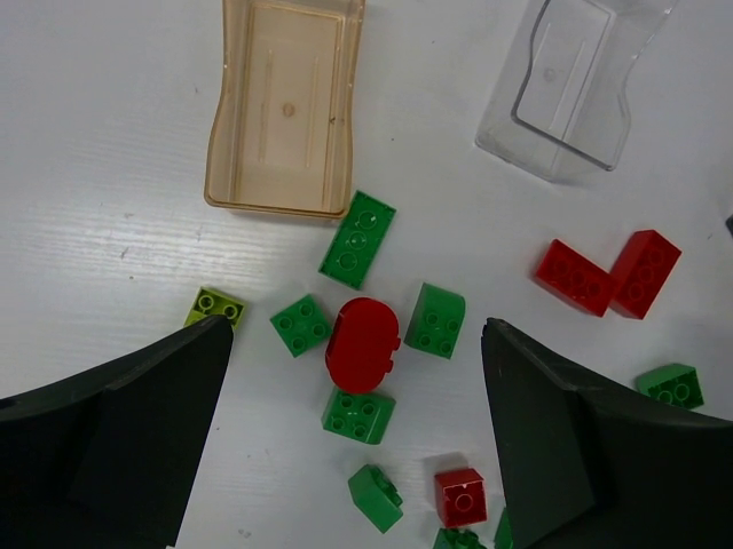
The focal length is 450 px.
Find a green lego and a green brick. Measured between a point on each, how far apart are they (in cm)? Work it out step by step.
Green lego: at (375, 496), depth: about 30.0 cm
Green brick: at (357, 240), depth: about 31.6 cm
Gap in the image plane: about 17.3 cm
Depth gap = 31.6 - 30.0 = 1.6 cm
Straight-line distance = sqrt(gap in the image plane^2 + depth gap^2) = sqrt(17.3^2 + 1.6^2) = 17.4 cm
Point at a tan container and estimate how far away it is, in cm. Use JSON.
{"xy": [281, 134], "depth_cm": 31.4}
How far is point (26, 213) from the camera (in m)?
0.287
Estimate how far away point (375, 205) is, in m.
0.317
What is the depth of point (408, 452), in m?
0.335
